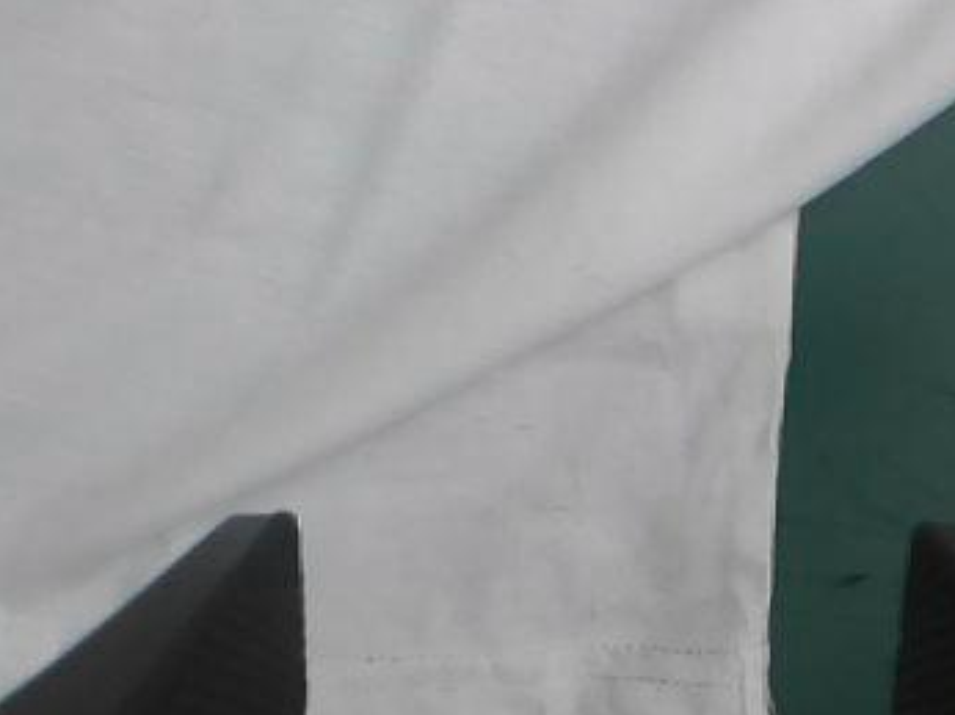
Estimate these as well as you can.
Compute the up-down displacement of the white T-shirt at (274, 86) from the gripper's pointing axis in the gripper's own frame. Use mm. No need to be exact.
12 up
How far left/right must the TCP travel to sit in line with the white T-shirt? Use mm. No need to be exact.
61 left
